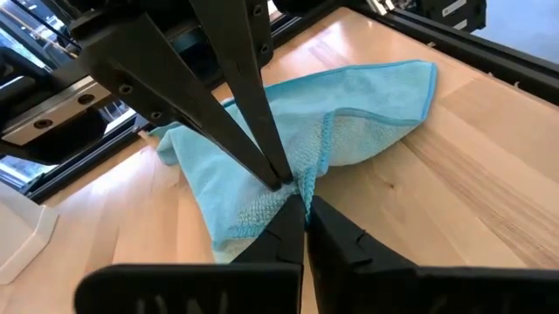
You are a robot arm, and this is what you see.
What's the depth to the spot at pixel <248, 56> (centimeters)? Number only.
11.4

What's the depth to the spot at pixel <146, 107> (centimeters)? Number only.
12.7

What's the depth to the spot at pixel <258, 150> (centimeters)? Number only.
11.5

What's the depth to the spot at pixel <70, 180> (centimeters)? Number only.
53.6

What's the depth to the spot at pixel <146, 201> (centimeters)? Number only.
37.0

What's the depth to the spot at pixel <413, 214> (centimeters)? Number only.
19.5

